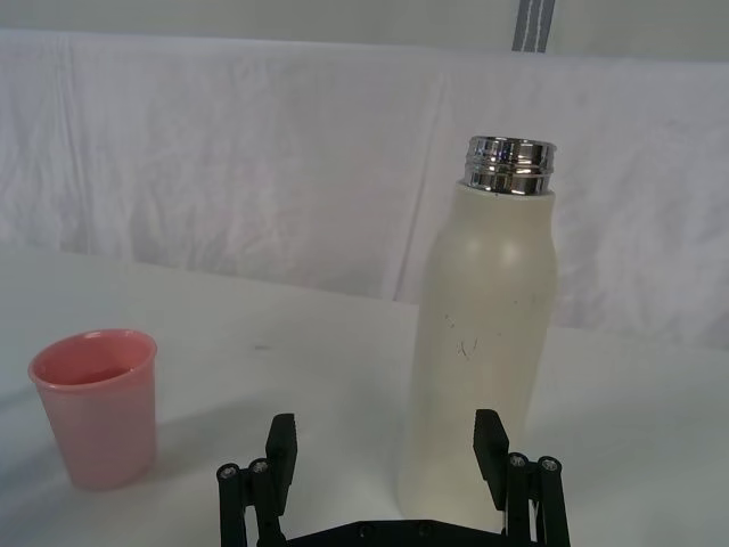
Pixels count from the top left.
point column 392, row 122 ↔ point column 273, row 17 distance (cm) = 35.9
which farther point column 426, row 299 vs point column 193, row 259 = point column 193, row 259
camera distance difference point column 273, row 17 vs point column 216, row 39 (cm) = 16.5
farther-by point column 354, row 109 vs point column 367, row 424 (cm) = 21.0
